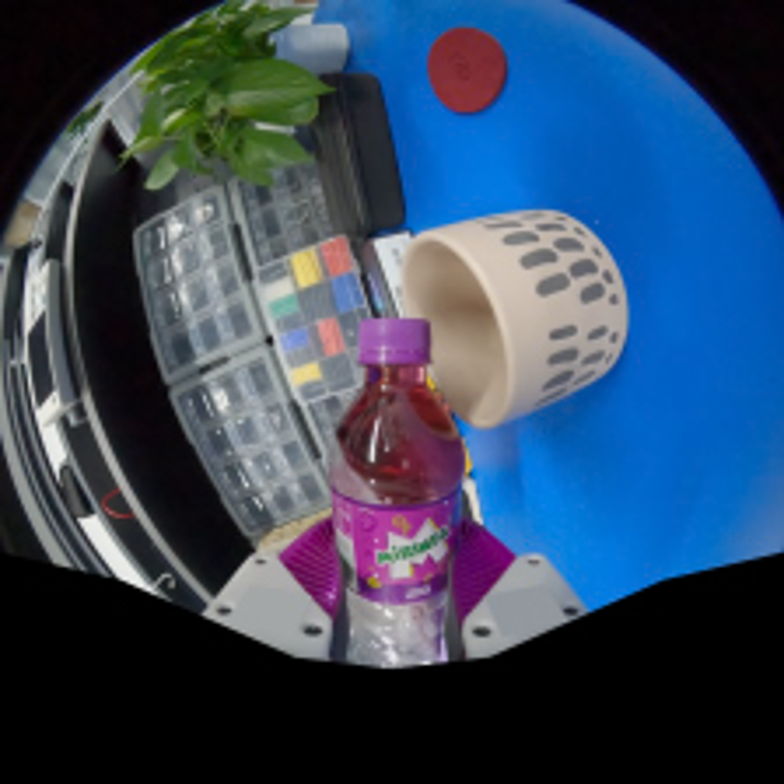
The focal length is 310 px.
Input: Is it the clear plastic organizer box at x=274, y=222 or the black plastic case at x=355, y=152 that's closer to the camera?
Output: the black plastic case
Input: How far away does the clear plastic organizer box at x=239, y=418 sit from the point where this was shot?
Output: 41.2 cm
